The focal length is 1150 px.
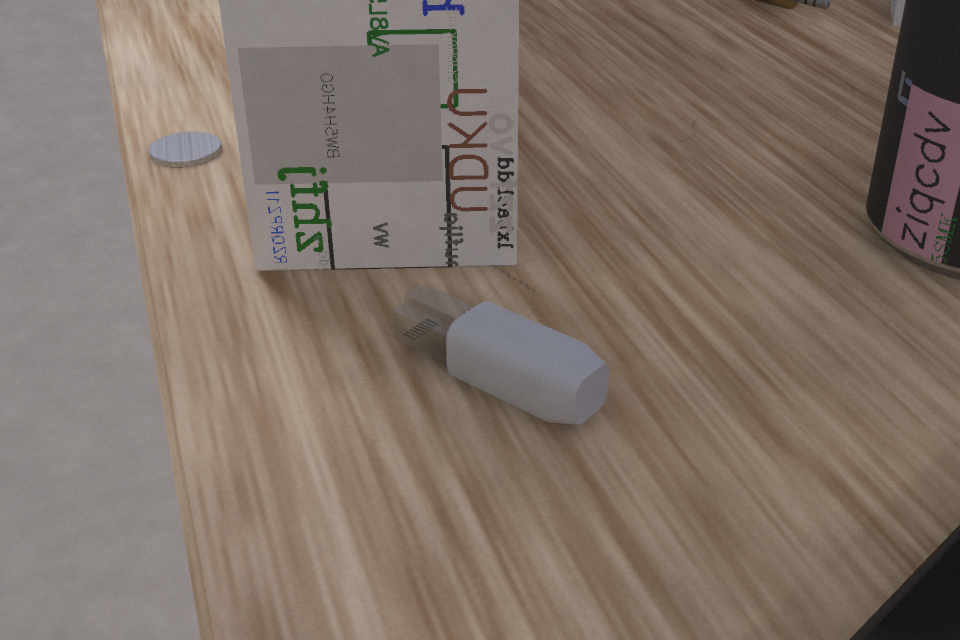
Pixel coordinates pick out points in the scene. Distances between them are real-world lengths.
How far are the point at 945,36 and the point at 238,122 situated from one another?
0.147m

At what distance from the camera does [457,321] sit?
220 mm

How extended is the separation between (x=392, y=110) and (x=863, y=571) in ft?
0.426

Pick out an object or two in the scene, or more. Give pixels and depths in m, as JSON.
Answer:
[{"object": "coin", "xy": [185, 149], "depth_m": 0.314}]

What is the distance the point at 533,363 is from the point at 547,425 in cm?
1.3

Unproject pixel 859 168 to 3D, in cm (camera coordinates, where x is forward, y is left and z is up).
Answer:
(30.5, -10.1, 4.0)

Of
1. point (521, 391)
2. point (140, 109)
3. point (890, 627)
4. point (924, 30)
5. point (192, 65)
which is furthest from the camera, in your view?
point (192, 65)

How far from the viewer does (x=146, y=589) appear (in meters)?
1.277

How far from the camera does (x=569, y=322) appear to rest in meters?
0.243

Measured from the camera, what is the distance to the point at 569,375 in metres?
0.207

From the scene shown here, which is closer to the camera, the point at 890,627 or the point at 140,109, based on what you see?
the point at 890,627

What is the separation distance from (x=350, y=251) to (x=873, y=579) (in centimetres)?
13.3

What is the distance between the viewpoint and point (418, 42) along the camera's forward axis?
0.233 metres

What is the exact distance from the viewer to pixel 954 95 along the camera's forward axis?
0.235 m

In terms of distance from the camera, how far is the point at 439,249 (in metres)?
0.260

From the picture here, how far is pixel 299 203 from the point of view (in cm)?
25.3

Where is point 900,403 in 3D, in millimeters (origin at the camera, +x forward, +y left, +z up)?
(219, -80, -16)

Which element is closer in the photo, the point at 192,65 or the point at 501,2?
the point at 501,2
